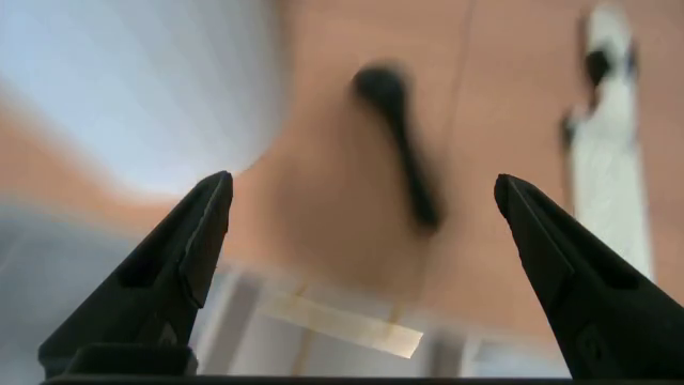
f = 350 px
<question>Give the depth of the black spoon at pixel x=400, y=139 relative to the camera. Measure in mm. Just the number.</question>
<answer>261</answer>
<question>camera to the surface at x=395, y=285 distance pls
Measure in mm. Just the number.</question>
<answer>220</answer>
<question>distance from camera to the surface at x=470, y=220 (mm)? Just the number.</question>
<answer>239</answer>
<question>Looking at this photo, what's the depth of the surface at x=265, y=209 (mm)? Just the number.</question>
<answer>240</answer>
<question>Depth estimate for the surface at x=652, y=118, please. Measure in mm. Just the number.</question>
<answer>283</answer>
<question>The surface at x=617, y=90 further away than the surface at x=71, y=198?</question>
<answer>Yes</answer>
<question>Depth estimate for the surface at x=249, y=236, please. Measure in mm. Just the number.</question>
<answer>232</answer>
